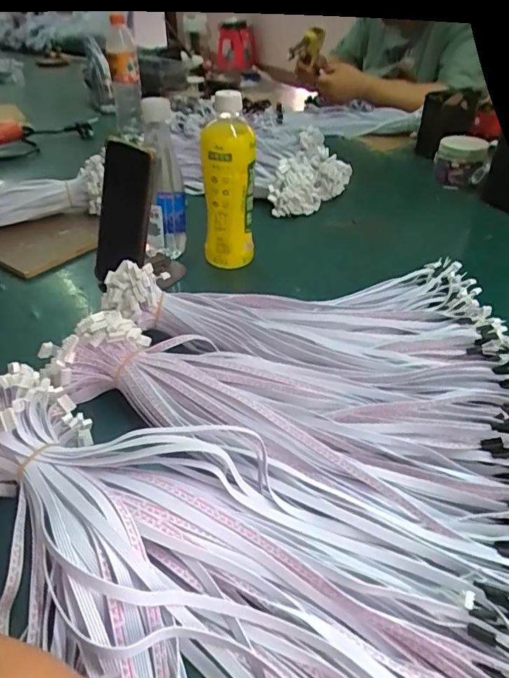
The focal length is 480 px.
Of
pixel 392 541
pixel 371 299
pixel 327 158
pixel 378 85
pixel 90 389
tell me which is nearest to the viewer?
pixel 392 541

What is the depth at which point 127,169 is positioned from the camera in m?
0.547

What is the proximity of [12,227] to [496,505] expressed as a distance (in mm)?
732

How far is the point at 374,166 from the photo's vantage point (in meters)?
0.906

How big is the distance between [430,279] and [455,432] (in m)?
0.240

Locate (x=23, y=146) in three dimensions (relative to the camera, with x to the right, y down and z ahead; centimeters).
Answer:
(-52.2, -43.7, 108.7)

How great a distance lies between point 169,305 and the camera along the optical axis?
0.489 meters

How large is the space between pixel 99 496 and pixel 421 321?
35.7cm

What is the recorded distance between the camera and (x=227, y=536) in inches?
12.11

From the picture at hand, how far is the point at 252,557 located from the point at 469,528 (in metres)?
0.147

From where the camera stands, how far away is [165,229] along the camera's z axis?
64.0 centimetres

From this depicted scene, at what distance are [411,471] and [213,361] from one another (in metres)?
0.184

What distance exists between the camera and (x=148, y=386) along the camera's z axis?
395mm

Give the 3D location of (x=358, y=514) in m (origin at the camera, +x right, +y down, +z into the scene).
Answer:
(0.073, 0.122, 0.335)

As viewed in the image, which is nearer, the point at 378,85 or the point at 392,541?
the point at 392,541

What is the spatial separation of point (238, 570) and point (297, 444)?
0.103 metres

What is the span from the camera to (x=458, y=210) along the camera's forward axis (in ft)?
2.563

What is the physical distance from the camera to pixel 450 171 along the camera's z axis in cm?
83.8

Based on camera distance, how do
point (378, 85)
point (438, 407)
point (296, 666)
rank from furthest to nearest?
1. point (378, 85)
2. point (438, 407)
3. point (296, 666)

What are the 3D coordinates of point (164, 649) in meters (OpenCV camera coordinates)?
(-0.049, 0.171, 0.264)

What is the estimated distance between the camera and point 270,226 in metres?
0.739

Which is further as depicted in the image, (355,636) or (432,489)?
(432,489)

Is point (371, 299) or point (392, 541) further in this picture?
point (371, 299)
